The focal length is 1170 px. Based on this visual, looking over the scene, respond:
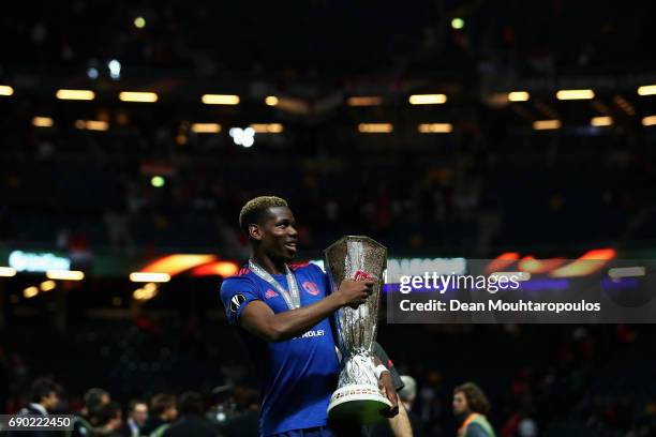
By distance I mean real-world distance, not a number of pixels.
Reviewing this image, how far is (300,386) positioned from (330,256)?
67cm

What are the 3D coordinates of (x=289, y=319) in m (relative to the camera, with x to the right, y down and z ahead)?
(-0.18, 0.49, 5.62)

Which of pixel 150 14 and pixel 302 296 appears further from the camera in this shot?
pixel 150 14

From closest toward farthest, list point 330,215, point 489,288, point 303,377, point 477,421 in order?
point 303,377 → point 489,288 → point 477,421 → point 330,215

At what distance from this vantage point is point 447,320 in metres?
7.83

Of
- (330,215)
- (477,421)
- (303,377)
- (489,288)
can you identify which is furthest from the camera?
(330,215)

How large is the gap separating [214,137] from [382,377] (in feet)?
97.6

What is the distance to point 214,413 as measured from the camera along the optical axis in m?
13.1

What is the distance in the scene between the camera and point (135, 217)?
3014 centimetres

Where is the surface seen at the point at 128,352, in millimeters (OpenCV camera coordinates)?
(-4944, 3327, 28922)

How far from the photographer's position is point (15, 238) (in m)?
28.6

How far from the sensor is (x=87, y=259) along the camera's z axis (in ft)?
96.2

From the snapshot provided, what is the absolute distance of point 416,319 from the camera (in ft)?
25.9

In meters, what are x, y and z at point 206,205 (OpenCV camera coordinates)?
(-3.18, -0.35, 30.61)

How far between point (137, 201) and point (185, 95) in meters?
4.34

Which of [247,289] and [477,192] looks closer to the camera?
[247,289]

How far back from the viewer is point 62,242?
29016 mm

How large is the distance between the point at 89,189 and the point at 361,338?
26151 millimetres

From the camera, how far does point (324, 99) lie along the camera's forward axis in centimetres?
3381

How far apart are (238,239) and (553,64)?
10194 mm

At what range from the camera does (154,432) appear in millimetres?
12281

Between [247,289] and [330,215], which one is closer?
[247,289]

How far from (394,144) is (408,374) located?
35.8 ft
